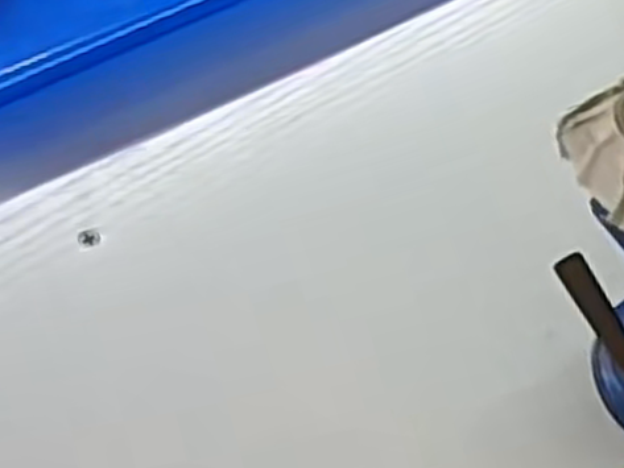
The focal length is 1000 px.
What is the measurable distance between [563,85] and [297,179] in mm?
118

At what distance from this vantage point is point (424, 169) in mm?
413

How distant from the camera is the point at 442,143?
0.42 metres

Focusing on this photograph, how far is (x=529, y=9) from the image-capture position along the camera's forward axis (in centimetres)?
43.7

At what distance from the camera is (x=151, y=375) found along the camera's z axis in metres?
0.38

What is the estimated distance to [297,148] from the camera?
39.8 cm

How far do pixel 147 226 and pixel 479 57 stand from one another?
0.16 metres

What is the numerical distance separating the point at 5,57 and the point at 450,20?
0.608ft

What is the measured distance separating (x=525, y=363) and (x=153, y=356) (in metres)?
0.15

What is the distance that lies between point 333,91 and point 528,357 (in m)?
0.13

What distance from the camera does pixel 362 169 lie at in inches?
16.02

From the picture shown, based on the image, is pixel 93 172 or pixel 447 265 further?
pixel 447 265

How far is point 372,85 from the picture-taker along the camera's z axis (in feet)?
1.36

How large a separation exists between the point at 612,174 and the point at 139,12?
0.21 metres

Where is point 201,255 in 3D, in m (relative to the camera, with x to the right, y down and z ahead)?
(-0.043, 0.008, 0.383)

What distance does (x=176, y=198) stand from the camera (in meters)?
0.38

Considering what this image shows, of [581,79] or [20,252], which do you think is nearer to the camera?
[20,252]

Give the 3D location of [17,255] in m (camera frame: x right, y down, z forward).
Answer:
(-0.105, 0.007, 0.347)

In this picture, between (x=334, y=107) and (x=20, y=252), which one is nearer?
(x=20, y=252)

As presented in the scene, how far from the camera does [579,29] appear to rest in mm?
435

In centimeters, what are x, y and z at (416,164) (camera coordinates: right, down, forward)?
(4.0, -2.8, 41.3)
